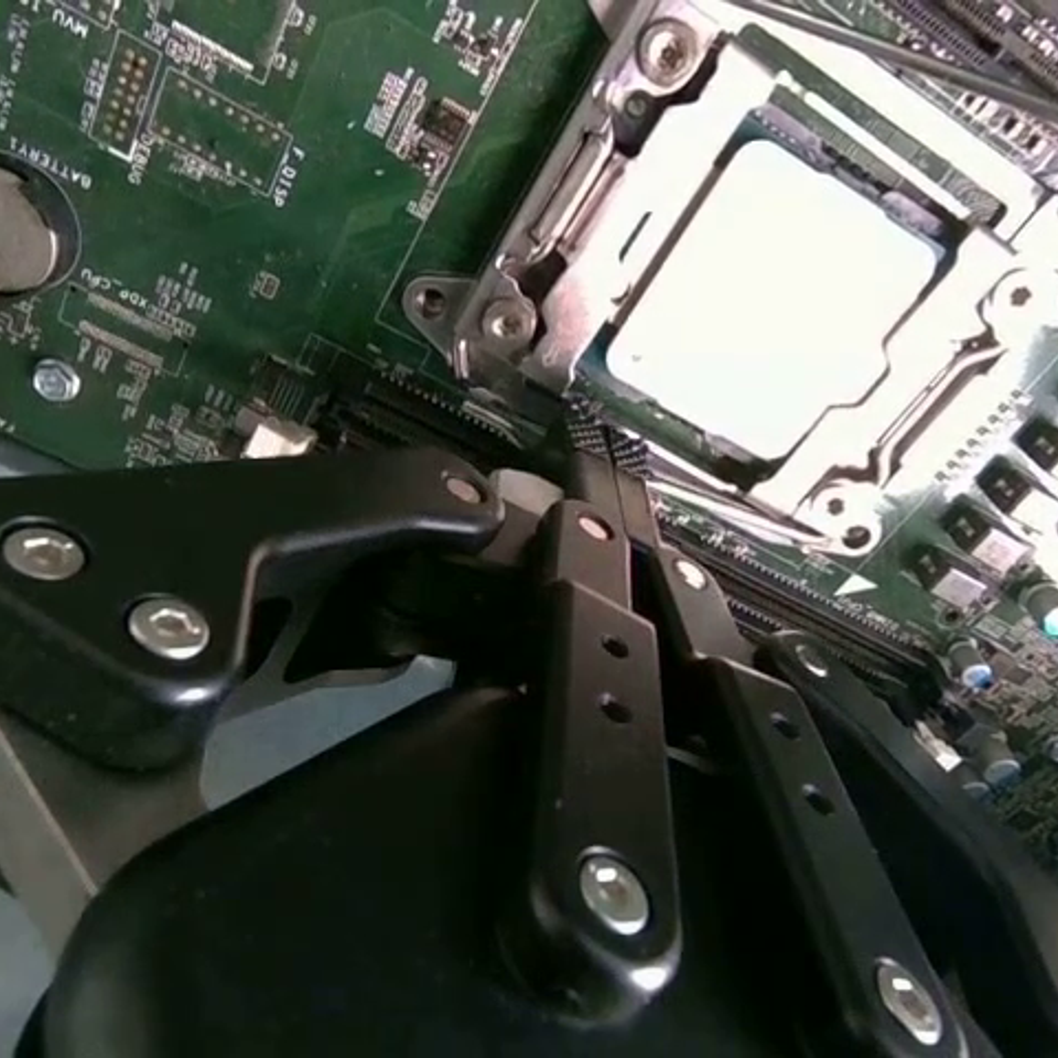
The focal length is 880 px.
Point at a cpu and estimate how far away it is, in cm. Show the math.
Position in the image: (776, 300)
Edges: (700, 427), (853, 192)
Apparent span = √((853 - 700)² + (427 - 192)²) = 280 px
Physical span ≈ 4.3 cm
Depth = focal length × physical span / apparent span = 880 × 4.3 / 280 = 13.5 cm
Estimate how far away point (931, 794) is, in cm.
9.7
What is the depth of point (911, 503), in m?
0.169
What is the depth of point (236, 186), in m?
0.139
